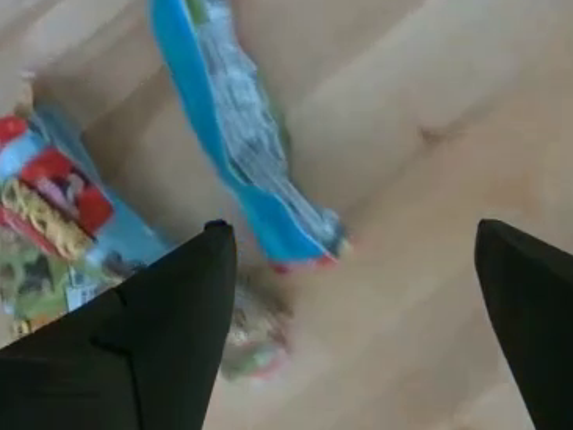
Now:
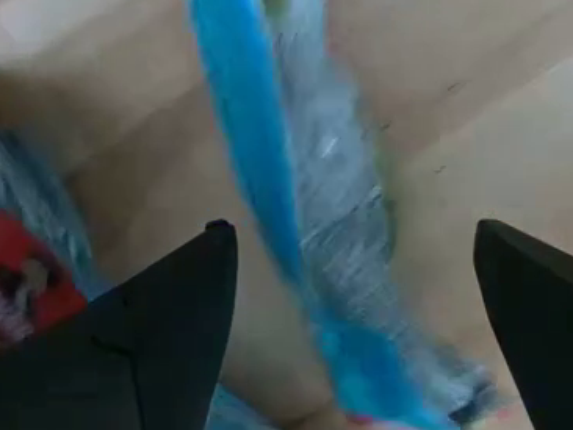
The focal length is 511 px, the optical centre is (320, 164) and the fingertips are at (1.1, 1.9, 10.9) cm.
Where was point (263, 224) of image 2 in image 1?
[205, 145]
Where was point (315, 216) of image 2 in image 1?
[236, 139]
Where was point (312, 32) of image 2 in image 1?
[222, 33]
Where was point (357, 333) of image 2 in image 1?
[266, 204]
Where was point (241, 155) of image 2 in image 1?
[190, 107]
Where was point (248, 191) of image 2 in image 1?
[196, 128]
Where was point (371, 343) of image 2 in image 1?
[278, 211]
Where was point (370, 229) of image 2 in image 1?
[269, 145]
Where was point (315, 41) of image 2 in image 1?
[225, 39]
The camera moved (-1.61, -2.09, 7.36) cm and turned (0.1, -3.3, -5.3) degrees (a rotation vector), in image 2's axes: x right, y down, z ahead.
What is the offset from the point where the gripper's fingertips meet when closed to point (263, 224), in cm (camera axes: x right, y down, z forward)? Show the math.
Match in image 1: (205, 145)
Lens distortion: small
Corrected for the turn = (205, 145) rotated by (-0.1, 3.3, 5.3) degrees = (238, 137)
Shift in y = 137 − 224 = -87 px
Pixels from centre = 137 − 164 = -27 px
Depth = (focal length × move down − pixels from centre × move ahead) / shift = (511 × (-2.09) − (-27) × 7.36) / (-87) = (-1067.99 − (-198.72)) / (-87) = -869.27 / (-87) = 10.0 cm
Right of the camera = (x − centre x) × depth / focal length = (263 − 320) × 10.0 / 511 = -1.1 cm
Down from the camera = (y − centre y) × depth / focal length = (224 − 164) × 10.0 / 511 = 1.2 cm
From the fingertips = (right, down, depth) − fingertips = (-1.1, 1.2, 10.0) − (1.1, 1.9, 10.9) = (-2.2, -0.7, -0.9) cm
Is that point where the fingertips would close? maybe
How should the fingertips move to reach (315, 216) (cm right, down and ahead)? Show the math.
Match in image 1: (236, 139)
Lens distortion: small
Corrected for the turn = (236, 139) rotated by (-0.1, 3.3, 5.3) degrees = (269, 134)
Shift in y = 134 − 216 = -82 px
Pixels from centre = 134 − 164 = -30 px
Depth = (focal length × move down − pixels from centre × move ahead) / shift = (511 × (-2.09) − (-30) × 7.36) / (-82) = (-1067.99 − (-220.8)) / (-82) = -847.19 / (-82) = 10.3 cm
Right of the camera = (x − centre x) × depth / focal length = (315 − 320) × 10.3 / 511 = -0.1 cm
Down from the camera = (y − centre y) × depth / focal length = (216 − 164) × 10.3 / 511 = 1.0 cm
From the fingertips = (right, down, depth) − fingertips = (-0.1, 1.0, 10.3) − (1.1, 1.9, 10.9) = (-1.2, -0.9, -0.6) cm
Is that point where the fingertips would close? yes
